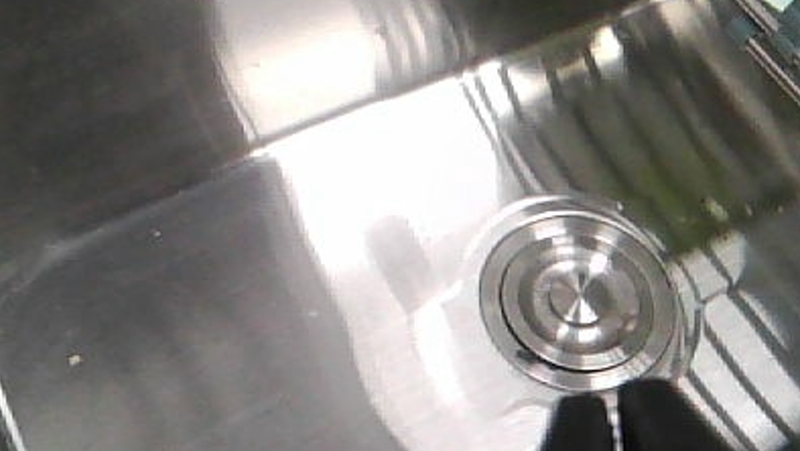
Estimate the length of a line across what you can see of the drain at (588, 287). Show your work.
Physical size ≈ 10.2 cm
Edges: (489, 333), (657, 256)
Size in pixels = √((657 - 489)² + (333 - 256)²) = 185 px
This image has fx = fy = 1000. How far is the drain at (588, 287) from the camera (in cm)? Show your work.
Distance = focal length × physical size / size in pixels = 1000 × 10.2 / 185 = 55.1 cm
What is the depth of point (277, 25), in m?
0.484
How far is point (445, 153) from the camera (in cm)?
55.6
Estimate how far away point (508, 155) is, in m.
0.562
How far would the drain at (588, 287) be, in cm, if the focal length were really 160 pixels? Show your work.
Distance = focal length × physical size / size in pixels = 160 × 10.2 / 185 = 8.8 cm
